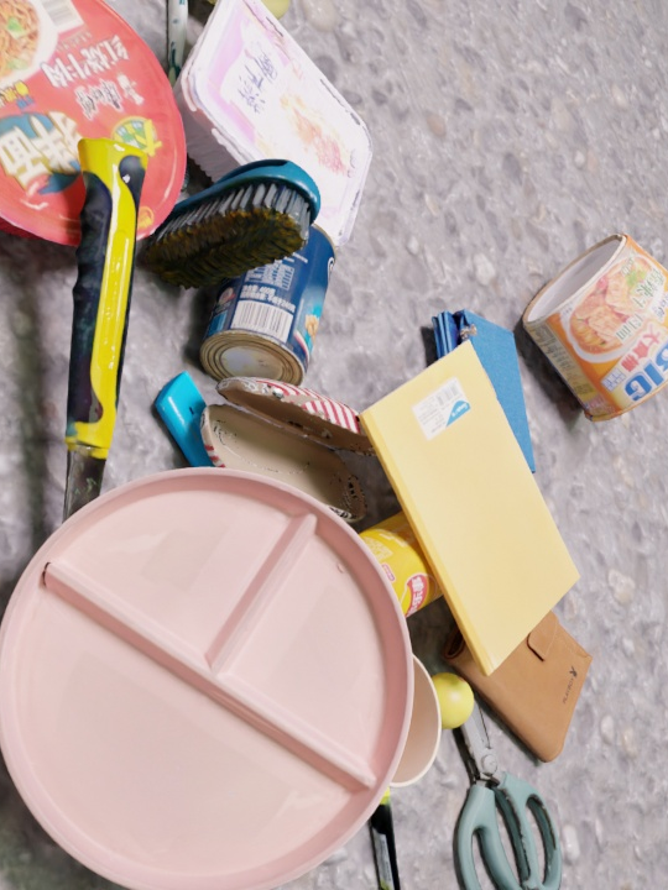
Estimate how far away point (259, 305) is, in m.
0.76
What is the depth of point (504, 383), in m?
0.94
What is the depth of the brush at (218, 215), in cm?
75.0
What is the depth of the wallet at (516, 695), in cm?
90.3
